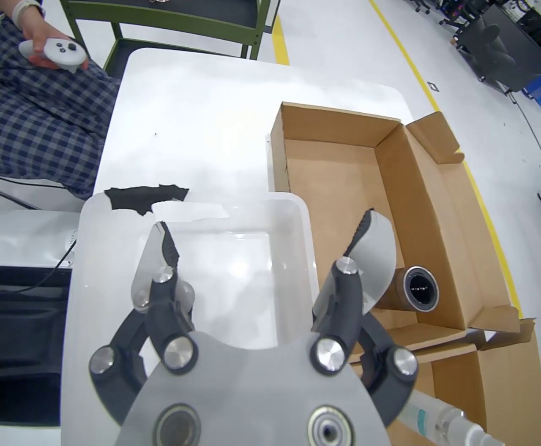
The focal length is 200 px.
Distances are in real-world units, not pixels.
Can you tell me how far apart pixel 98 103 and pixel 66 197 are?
259 mm

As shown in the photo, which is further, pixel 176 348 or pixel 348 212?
pixel 348 212

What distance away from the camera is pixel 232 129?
336 mm

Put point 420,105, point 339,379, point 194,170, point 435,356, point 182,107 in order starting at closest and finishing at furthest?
point 339,379 → point 435,356 → point 194,170 → point 182,107 → point 420,105

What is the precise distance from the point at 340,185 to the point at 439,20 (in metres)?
4.87

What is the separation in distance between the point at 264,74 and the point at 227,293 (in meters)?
0.41

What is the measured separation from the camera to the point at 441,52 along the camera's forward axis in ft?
7.43

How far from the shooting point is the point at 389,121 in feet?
1.05

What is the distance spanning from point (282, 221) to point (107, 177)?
24.5cm

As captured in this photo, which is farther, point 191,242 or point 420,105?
point 420,105

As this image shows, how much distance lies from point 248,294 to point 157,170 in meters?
0.21

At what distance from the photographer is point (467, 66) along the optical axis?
239.4cm

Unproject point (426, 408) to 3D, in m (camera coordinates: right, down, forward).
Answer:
(0.167, 0.192, 0.178)

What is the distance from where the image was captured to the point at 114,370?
2.54 inches

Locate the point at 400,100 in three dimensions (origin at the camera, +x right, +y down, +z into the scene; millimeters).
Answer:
(331, -276, 454)

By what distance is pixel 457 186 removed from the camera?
1.357ft

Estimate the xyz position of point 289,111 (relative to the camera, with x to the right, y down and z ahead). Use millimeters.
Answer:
(41, -154, 293)

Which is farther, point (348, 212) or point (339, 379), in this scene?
point (348, 212)

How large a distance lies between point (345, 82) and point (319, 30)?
181.8cm

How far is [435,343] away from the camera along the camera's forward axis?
0.686 ft

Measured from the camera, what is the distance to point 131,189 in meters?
0.17

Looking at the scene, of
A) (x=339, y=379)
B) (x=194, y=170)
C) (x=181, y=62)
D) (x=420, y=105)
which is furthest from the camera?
(x=420, y=105)

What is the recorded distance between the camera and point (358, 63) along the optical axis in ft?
5.27
